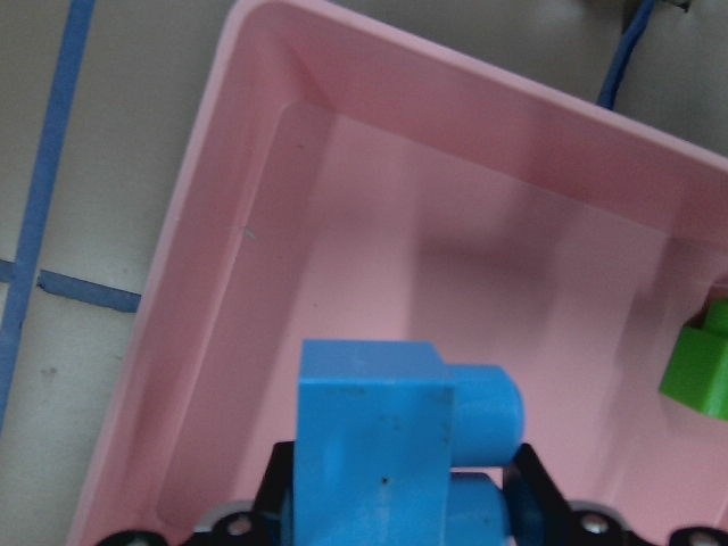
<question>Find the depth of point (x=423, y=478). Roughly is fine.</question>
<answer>around 0.12 meters</answer>
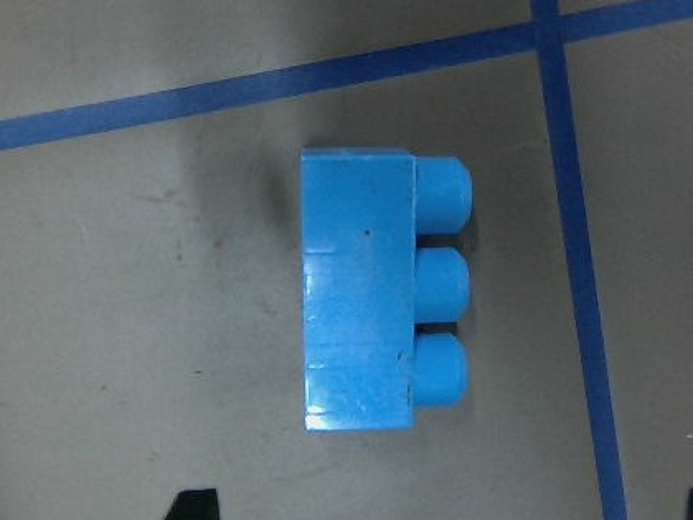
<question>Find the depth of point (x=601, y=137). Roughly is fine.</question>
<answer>around 0.27 meters</answer>
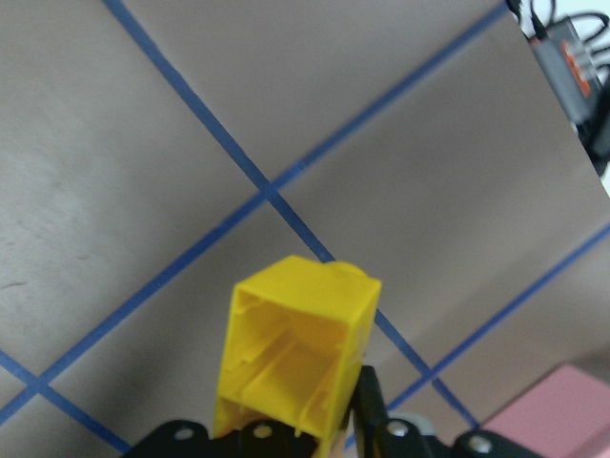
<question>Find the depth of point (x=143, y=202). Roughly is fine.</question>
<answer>around 0.33 meters</answer>
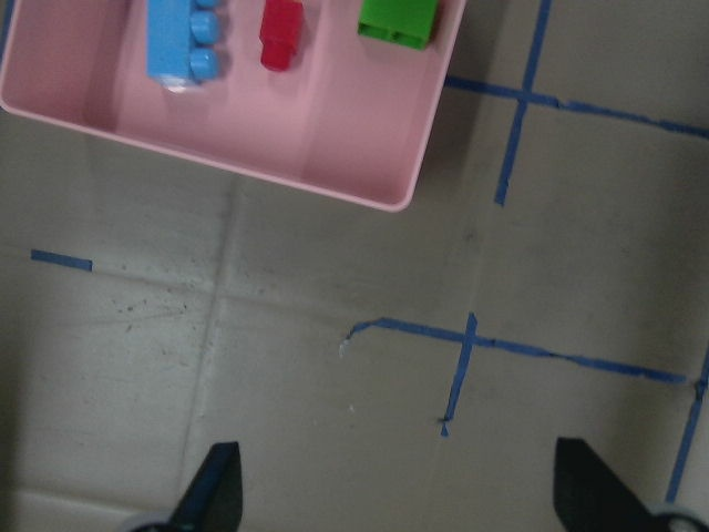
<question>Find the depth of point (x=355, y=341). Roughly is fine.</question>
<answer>around 0.50 meters</answer>
